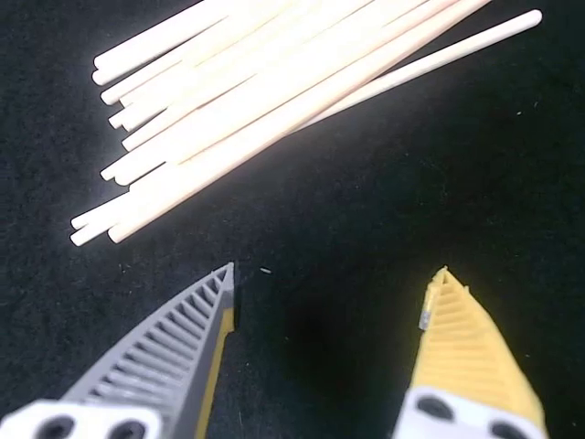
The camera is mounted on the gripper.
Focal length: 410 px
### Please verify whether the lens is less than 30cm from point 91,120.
yes

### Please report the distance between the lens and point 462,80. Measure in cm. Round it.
Roughly 17cm from the viewpoint.

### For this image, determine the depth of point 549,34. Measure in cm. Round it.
About 17cm from the camera.

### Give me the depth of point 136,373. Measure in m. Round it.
Roughly 0.09m from the viewpoint.

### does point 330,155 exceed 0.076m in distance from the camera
yes

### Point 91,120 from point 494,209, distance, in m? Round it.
It comes to 0.16m.

